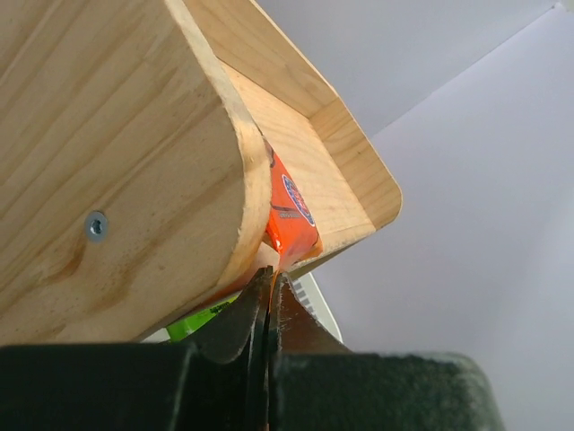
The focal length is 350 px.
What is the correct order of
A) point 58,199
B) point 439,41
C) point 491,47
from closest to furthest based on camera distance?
point 58,199, point 439,41, point 491,47

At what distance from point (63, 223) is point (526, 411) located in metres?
0.884

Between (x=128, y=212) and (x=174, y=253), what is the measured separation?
0.020 m

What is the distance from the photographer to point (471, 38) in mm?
675

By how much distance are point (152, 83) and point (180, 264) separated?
5.1 centimetres

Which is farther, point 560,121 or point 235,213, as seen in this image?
point 560,121

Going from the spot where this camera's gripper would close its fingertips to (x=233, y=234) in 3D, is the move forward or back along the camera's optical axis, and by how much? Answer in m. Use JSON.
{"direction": "back", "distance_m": 0.059}

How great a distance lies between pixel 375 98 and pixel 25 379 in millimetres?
753

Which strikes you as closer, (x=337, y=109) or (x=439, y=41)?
(x=337, y=109)

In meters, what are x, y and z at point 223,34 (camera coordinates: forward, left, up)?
(0.265, 0.053, 0.140)

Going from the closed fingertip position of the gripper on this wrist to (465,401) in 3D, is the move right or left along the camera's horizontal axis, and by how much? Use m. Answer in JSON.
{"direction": "right", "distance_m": 0.023}

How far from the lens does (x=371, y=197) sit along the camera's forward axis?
455 mm

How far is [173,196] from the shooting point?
0.095m

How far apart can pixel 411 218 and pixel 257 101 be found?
58.2cm

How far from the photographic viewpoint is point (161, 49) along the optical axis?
0.095m

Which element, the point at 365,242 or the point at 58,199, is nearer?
the point at 58,199

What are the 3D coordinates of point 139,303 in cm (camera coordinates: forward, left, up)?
(10.2, 4.5, -2.5)

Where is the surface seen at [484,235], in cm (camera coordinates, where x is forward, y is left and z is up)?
(73.7, -40.8, -3.7)

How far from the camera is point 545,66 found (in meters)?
0.701

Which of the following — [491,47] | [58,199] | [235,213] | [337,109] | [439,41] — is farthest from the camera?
[491,47]

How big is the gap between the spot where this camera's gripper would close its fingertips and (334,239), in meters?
0.146

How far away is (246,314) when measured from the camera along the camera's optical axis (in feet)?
0.303

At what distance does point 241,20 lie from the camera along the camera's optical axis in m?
0.262

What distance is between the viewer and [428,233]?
0.787 metres

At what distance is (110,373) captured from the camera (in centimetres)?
3.1

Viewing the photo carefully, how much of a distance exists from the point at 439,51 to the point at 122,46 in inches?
27.94

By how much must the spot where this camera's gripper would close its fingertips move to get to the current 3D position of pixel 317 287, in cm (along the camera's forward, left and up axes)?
(71.9, -6.8, -14.7)
